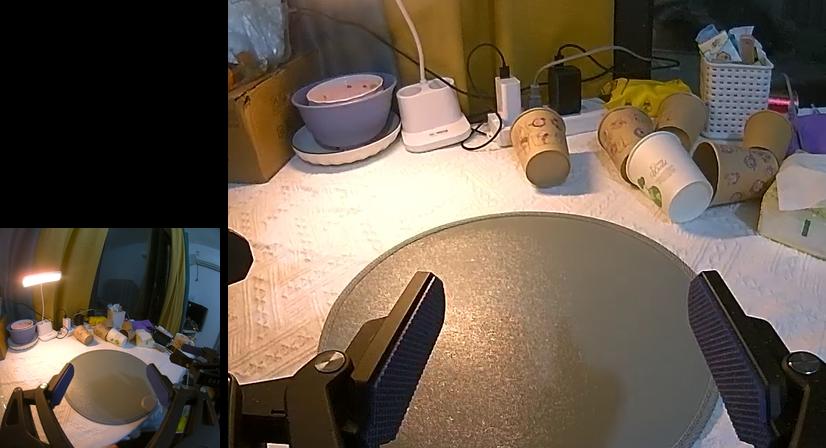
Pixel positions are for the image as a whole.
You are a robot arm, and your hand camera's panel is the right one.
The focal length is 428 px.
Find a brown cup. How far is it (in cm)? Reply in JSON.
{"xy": [543, 145], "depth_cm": 48.2}
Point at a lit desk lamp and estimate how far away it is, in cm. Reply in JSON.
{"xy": [427, 120], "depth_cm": 61.9}
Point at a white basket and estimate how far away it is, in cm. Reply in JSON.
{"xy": [735, 92], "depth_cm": 57.0}
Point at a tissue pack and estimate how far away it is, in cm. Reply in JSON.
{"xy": [811, 206], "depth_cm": 34.5}
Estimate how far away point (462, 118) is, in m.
0.649
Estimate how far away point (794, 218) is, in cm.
36.1
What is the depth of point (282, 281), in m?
0.335
